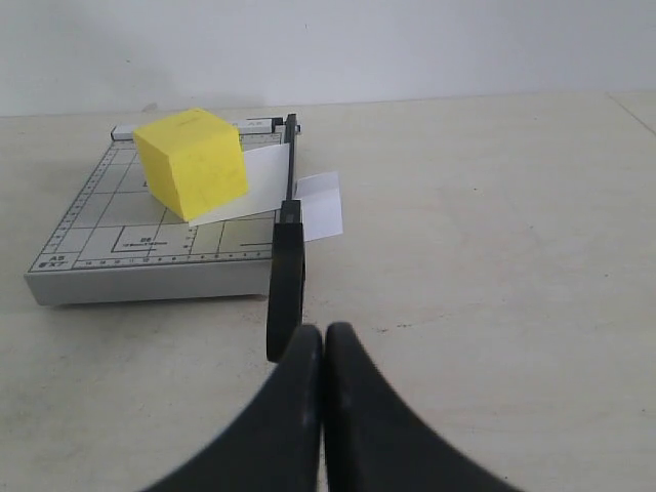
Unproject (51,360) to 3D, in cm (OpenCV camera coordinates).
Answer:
(-18.5, 9.1, 34.4)

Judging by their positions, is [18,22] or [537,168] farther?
[18,22]

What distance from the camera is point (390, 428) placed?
0.07 meters

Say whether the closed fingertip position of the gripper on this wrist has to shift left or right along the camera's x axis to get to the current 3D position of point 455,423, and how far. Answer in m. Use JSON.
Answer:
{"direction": "right", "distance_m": 0.075}

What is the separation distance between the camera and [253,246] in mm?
372

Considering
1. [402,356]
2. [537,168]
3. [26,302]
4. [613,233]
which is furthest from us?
[537,168]

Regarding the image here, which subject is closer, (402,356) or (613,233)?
(402,356)

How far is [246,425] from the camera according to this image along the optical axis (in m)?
0.07

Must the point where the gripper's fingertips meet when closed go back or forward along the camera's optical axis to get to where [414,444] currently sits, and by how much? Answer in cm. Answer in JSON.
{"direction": "back", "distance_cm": 5.0}

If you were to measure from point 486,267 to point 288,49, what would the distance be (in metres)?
0.38

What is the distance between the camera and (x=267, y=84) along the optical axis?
25.77 inches

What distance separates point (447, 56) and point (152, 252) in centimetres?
44.8

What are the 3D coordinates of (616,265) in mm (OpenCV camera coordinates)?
(225, 32, 395)

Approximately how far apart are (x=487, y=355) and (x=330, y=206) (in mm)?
204

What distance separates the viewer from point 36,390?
0.33 m

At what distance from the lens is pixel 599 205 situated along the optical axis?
0.46 metres

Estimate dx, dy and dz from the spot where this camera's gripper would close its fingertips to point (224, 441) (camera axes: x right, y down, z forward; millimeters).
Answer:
(-14, -2, -49)

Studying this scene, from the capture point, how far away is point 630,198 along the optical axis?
0.47 metres

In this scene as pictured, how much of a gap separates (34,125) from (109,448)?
50.9cm

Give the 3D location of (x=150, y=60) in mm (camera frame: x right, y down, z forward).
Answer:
(-219, -204, 634)

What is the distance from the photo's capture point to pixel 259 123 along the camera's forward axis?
1.723 feet

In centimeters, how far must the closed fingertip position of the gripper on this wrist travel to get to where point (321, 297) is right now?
26.1

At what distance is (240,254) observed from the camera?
1.198 ft

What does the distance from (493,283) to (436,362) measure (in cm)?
9.0

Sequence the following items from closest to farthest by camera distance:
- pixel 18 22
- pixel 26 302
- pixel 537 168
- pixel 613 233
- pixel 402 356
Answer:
pixel 402 356, pixel 26 302, pixel 613 233, pixel 537 168, pixel 18 22

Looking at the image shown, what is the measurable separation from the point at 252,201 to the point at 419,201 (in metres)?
0.16
